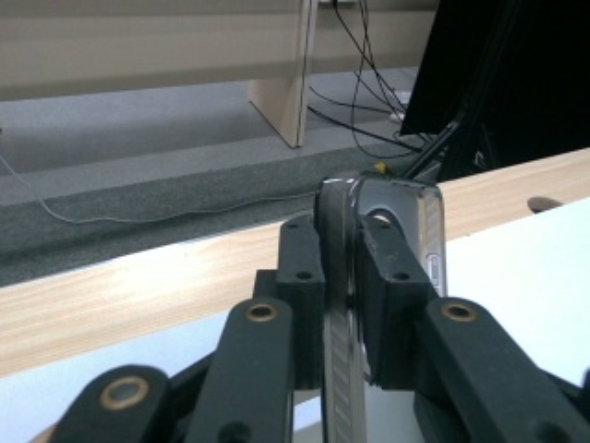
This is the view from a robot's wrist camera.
Would you say the spot at pixel (279, 28) sits under 0.79 m away from the camera? Reply YES or NO.
NO
Which is closer: the spot at pixel (209, 95), the case at (412, 207)? Use a full sentence.
Of the spot at pixel (209, 95) and the case at (412, 207), the lower depth value goes to the case at (412, 207).
Between the spot at pixel (330, 320) and the spot at pixel (201, 50), what's closest to the camera? Use a full sentence.
Looking at the spot at pixel (330, 320) and the spot at pixel (201, 50), what sits nearer the lens is the spot at pixel (330, 320).
